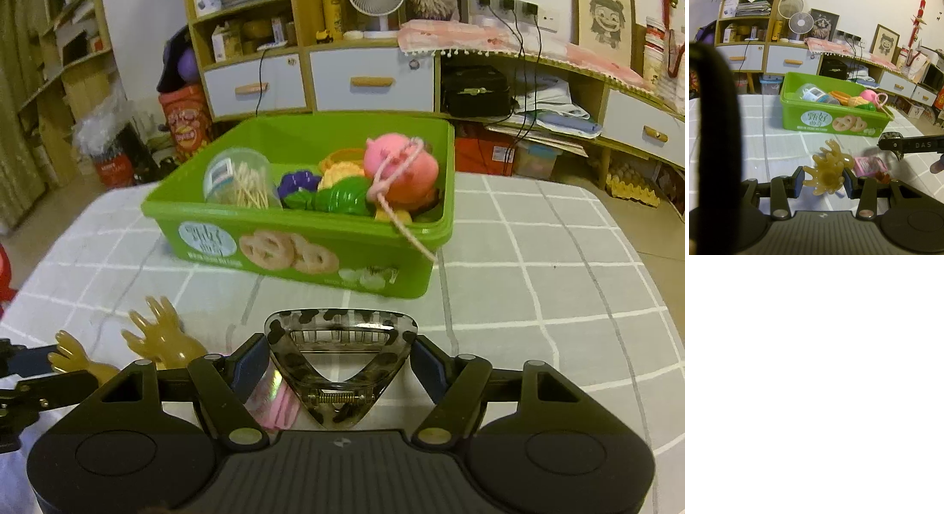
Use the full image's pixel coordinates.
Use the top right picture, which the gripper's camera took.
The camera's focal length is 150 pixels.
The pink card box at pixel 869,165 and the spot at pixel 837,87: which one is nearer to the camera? The pink card box at pixel 869,165.
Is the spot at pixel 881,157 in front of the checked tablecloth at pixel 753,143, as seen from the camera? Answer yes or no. No.
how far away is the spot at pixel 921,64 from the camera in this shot About 106.8 cm.
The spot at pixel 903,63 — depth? About 118.4 cm.
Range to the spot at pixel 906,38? About 114.4 cm.
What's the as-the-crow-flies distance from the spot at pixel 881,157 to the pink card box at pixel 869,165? About 6.0 cm.
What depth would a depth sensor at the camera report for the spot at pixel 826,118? About 28.0 cm.
